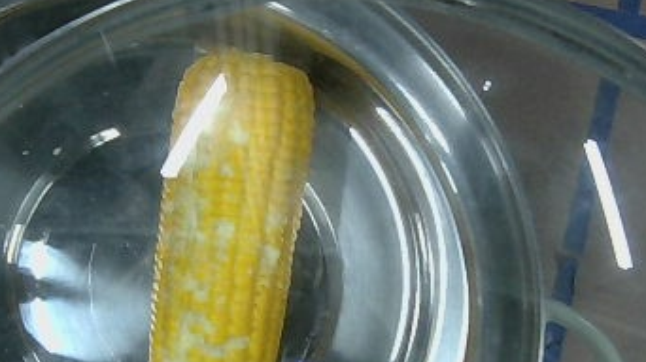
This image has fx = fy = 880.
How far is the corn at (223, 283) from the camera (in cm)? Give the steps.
Real span: about 4.5 cm
Edges: (156, 272), (285, 293)
Span in pixels = sqrt((285 - 156)^2 + (293 - 272)^2) = 131 px
Depth = focal length * real span / span in pixels = 880 * 4.5 / 131 = 30.2 cm
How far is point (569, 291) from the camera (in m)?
0.400
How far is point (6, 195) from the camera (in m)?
0.325
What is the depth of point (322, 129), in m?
0.321
